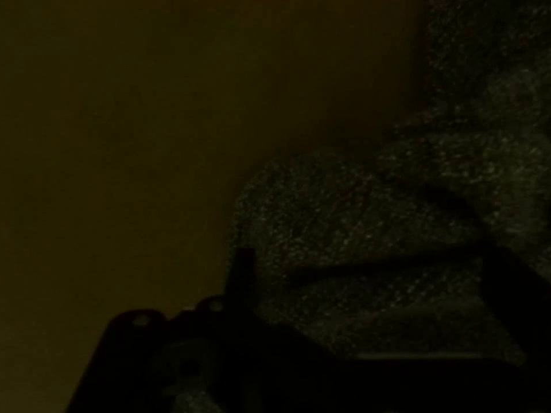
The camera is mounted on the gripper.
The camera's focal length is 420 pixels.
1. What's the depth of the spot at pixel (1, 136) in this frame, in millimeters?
Around 192 millimeters
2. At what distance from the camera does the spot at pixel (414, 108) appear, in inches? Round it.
Around 9 inches
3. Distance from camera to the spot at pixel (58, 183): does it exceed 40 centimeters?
No
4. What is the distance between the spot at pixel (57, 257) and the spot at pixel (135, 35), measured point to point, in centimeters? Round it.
Around 11 centimeters
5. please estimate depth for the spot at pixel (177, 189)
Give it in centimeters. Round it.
Around 22 centimeters
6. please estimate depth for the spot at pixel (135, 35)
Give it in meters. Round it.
Around 0.19 meters
